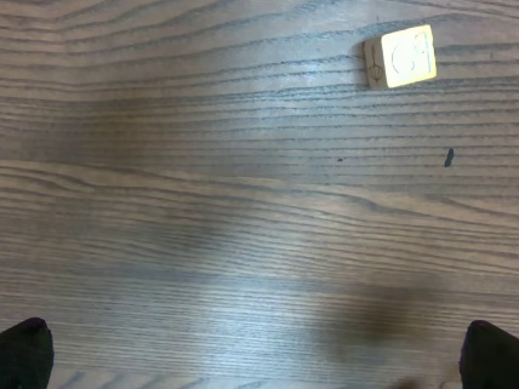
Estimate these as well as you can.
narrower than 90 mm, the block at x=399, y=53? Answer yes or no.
yes
